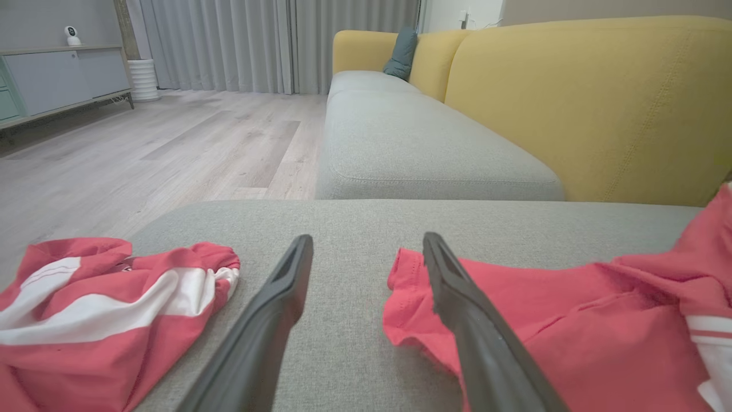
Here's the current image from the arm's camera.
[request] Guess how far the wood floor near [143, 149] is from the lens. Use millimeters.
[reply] about 1548 mm
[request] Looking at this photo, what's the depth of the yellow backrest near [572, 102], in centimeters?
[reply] about 66.1 cm
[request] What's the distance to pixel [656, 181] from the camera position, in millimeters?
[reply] about 552 mm
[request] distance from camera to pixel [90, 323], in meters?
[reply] about 0.156 m
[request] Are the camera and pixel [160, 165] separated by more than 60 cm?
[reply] yep
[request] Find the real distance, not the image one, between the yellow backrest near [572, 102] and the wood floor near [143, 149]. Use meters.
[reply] about 1.977 m
